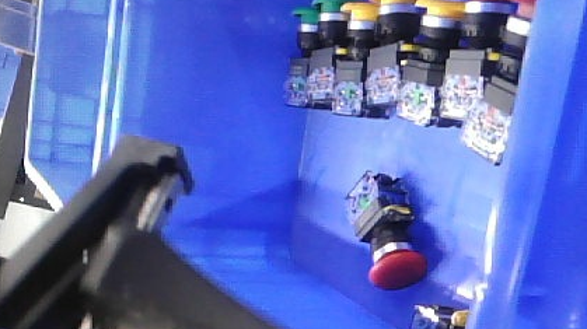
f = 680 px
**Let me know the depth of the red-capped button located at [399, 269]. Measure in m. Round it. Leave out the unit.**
0.45

